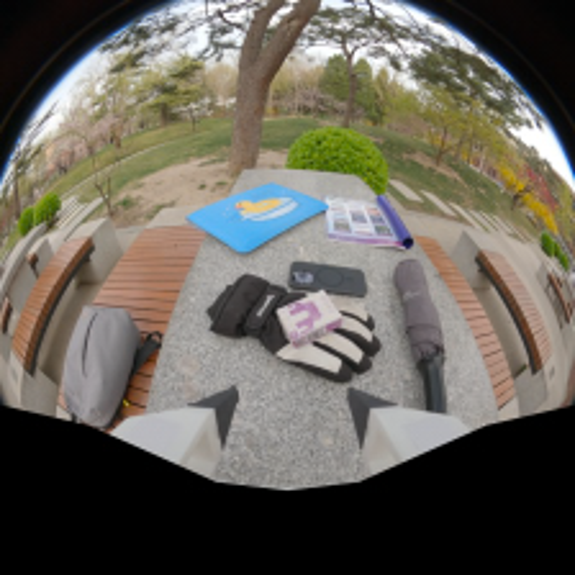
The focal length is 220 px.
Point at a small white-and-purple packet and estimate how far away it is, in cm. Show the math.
Pixel: (306, 317)
Edges: (285, 330), (333, 306)
Apparent size = √((333 - 285)² + (330 - 306)²) = 54 px
True size ≈ 7.3 cm
Depth = focal length × true size / apparent size = 220 × 7.3 / 54 = 29.7 cm
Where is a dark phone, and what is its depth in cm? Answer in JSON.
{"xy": [327, 278], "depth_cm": 41.6}
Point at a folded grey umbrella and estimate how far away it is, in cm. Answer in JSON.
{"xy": [419, 324], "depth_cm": 29.9}
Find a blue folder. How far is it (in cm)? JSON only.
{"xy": [257, 214], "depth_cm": 55.0}
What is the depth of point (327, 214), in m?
0.62
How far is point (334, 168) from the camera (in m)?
1.59
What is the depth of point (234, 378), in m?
0.28
